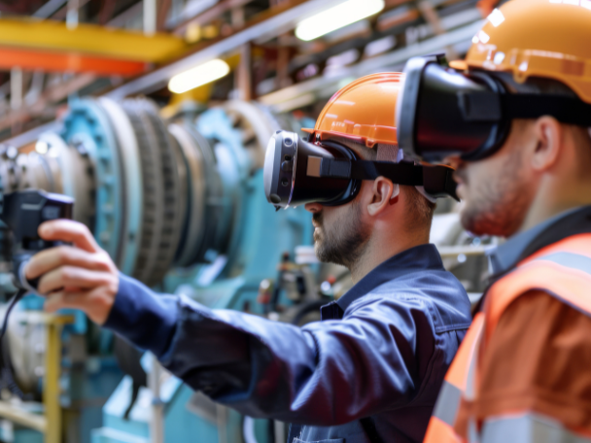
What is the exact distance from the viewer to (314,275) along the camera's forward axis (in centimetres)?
386

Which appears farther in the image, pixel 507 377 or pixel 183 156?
pixel 183 156

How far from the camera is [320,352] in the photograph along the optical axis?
891mm

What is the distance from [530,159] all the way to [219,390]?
0.51 meters

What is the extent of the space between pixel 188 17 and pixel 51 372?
191 inches

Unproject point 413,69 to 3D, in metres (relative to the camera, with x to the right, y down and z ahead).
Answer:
(0.17, -0.22, 0.87)

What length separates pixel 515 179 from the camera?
0.78m

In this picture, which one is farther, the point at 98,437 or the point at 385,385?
the point at 98,437

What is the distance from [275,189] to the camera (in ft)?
4.25

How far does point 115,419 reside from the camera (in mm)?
3617

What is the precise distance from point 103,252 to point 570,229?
579 mm

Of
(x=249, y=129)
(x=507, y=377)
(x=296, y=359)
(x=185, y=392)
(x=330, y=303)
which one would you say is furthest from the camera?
(x=249, y=129)

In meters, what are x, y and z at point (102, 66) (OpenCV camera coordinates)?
(-2.18, -1.75, 6.94)

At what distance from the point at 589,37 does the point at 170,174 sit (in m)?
3.23

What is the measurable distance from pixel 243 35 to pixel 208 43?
1.60ft

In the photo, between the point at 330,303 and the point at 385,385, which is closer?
the point at 385,385

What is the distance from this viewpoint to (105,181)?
3627mm

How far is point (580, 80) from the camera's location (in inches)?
30.8

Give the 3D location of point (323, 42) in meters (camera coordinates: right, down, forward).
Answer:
(0.31, -2.02, 6.91)

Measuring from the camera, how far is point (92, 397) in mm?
3791

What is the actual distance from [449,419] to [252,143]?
3497 millimetres

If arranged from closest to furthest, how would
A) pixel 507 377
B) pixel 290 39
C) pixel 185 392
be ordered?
pixel 507 377, pixel 185 392, pixel 290 39

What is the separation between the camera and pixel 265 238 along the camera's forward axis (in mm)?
3963
